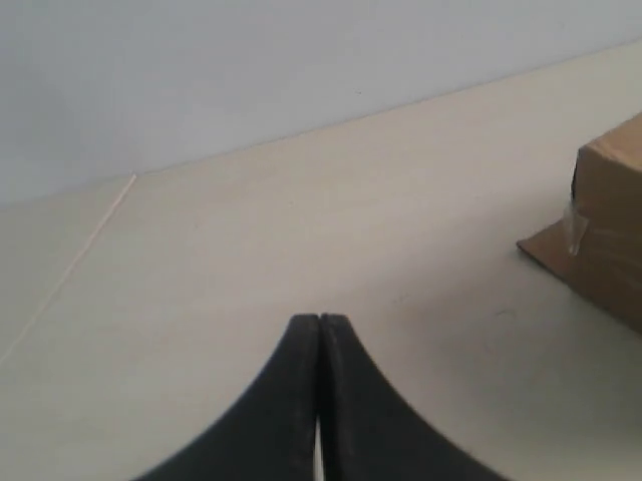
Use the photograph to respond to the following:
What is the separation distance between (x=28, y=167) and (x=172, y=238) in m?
0.309

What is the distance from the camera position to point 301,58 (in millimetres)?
612

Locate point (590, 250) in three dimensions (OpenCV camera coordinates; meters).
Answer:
(0.163, 0.019, 0.300)

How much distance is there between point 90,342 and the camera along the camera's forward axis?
1.405ft

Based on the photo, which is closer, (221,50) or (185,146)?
(221,50)

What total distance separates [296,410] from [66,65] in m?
0.649

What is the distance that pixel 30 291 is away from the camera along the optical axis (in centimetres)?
53.2

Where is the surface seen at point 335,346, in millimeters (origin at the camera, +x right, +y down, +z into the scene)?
(3, 25, 98)

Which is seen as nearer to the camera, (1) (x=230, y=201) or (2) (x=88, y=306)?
(2) (x=88, y=306)

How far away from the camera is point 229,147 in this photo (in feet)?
2.252

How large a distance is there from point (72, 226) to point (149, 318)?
10.71 inches

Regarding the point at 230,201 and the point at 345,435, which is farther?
the point at 230,201

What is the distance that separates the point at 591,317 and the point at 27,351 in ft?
1.489

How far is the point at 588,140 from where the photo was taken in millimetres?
470

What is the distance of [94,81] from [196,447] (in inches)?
25.48

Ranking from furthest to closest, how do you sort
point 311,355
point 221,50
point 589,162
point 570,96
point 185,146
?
point 185,146, point 221,50, point 570,96, point 589,162, point 311,355

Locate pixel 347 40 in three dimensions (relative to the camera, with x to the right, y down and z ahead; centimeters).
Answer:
(3.5, -21.5, 60.0)

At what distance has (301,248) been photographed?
45.6cm

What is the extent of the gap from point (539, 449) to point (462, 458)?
9.07 inches

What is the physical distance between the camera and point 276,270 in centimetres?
43.9

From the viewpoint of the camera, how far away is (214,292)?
439mm

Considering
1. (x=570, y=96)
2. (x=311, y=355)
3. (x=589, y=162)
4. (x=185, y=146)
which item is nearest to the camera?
(x=311, y=355)

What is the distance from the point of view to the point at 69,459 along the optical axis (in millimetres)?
332
